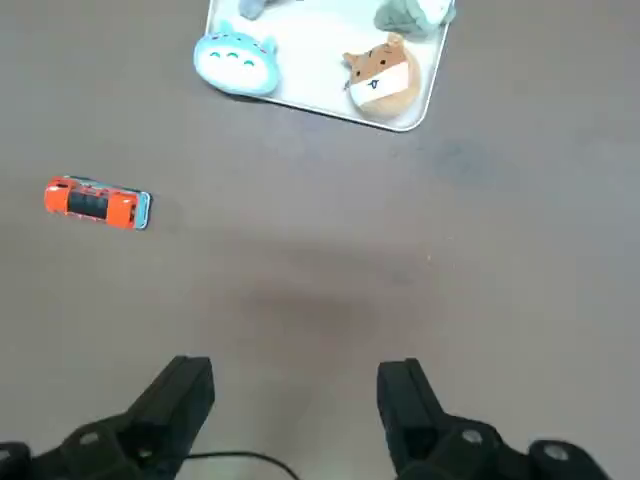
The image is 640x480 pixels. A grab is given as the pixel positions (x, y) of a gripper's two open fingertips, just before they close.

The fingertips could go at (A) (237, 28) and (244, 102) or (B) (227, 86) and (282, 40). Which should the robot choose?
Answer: A

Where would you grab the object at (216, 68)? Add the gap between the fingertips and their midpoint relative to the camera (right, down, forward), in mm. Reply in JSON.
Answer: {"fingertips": [[232, 99], [247, 30]], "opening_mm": 84, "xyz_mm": [-103, -222, 477]}

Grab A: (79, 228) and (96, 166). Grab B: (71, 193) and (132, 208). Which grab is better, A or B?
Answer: A

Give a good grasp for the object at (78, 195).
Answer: [[98, 223], [105, 178]]

